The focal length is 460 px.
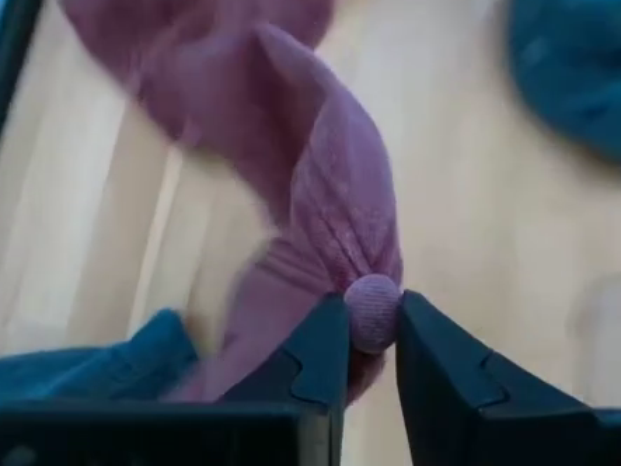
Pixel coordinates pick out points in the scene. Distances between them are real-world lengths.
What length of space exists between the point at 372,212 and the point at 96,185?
31.5 cm

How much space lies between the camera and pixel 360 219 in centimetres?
11.1

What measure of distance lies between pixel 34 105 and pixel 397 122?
0.301m

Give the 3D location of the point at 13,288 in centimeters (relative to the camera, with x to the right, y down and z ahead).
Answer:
(-22.7, 4.2, 34.7)

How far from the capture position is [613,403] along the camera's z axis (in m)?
0.320

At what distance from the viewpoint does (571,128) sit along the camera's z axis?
1.124 feet

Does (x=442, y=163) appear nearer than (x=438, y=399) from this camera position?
No

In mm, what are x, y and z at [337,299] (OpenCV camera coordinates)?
(6, 15, 100)

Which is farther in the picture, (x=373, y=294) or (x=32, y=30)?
(x=32, y=30)

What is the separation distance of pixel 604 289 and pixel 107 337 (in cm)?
37.6

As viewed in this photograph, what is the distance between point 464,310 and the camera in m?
0.336

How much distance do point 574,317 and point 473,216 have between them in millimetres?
105

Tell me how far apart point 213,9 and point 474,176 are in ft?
0.780

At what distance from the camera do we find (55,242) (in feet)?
1.161

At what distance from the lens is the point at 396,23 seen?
38.9 cm

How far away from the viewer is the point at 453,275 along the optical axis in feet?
1.123

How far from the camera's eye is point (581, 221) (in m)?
0.349

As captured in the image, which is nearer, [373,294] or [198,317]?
[373,294]

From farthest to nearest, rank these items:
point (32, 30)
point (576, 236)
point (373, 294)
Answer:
point (32, 30) → point (576, 236) → point (373, 294)

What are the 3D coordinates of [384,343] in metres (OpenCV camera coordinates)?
(0.015, 0.022, 0.090)

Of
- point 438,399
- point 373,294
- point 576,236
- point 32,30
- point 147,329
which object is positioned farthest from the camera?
point 32,30

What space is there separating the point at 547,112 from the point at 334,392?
36.0 centimetres

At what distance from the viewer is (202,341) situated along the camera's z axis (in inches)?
13.21
